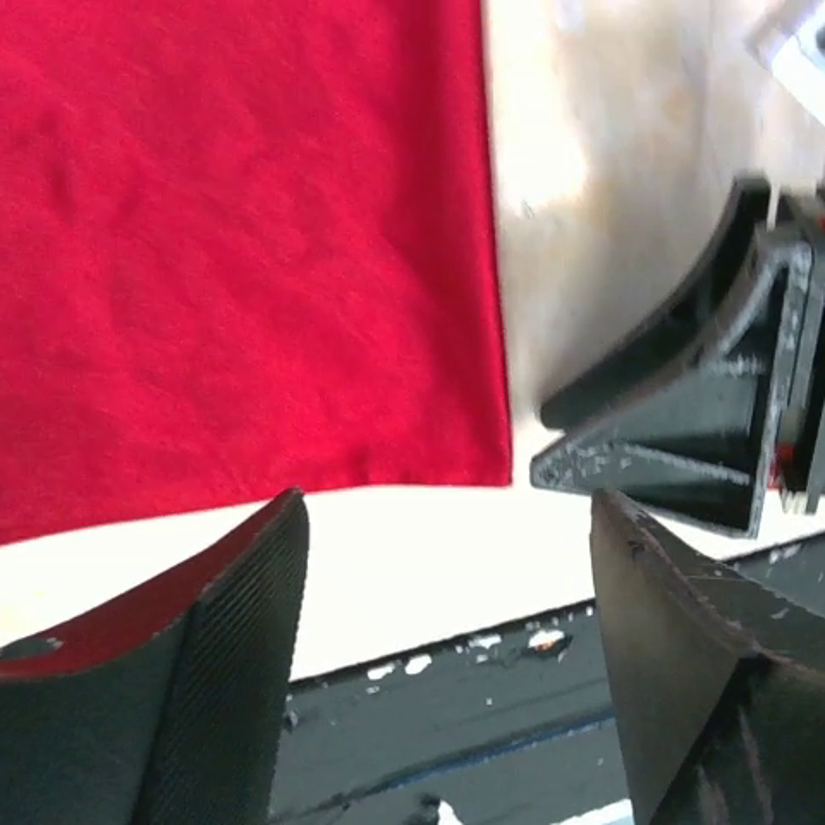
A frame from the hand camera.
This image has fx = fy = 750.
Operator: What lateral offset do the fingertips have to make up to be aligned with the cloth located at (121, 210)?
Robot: 4.4 inches left
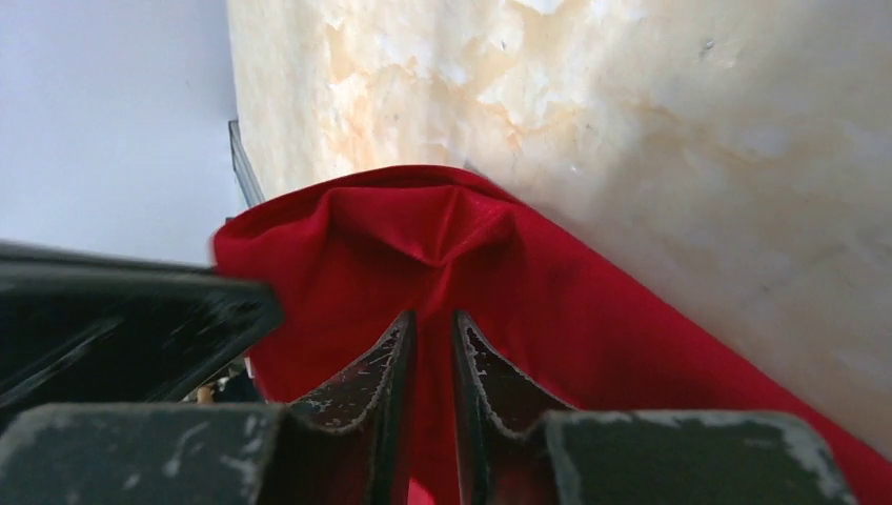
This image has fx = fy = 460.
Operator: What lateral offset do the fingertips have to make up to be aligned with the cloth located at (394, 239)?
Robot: 0.5 inches left
